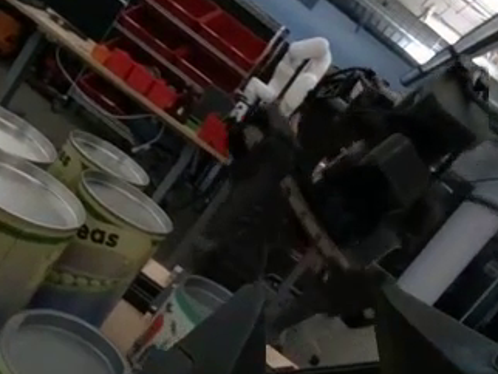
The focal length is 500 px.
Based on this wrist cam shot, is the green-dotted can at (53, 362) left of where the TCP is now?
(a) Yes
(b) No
a
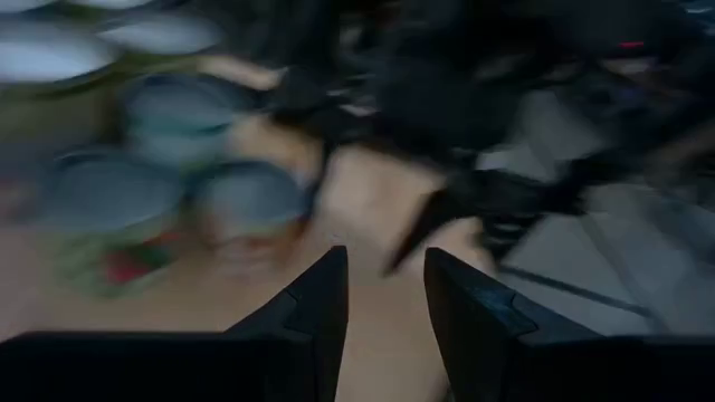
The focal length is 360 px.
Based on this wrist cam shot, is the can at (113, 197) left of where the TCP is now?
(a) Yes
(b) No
a
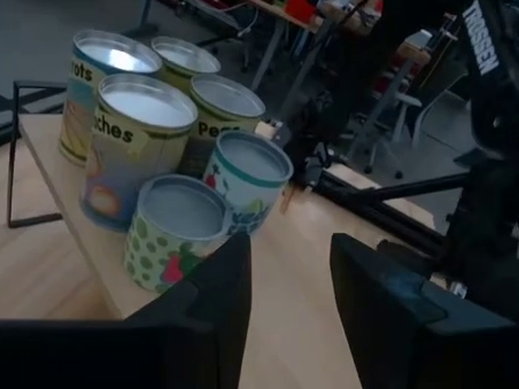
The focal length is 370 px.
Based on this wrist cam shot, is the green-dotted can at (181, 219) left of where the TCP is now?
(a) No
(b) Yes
b
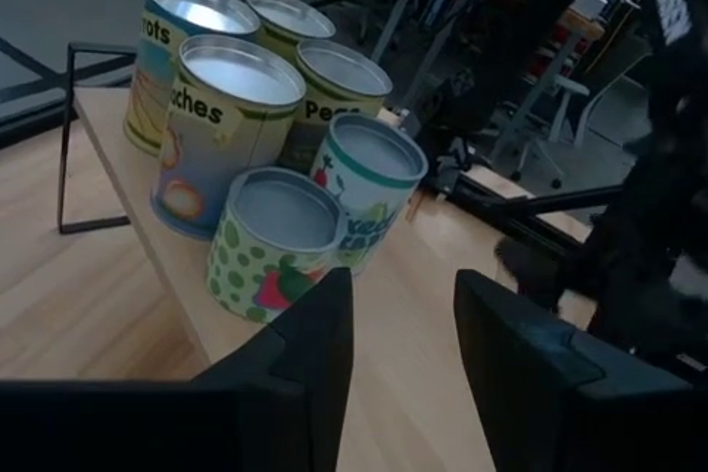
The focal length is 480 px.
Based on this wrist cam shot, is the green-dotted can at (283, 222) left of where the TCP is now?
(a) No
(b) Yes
b
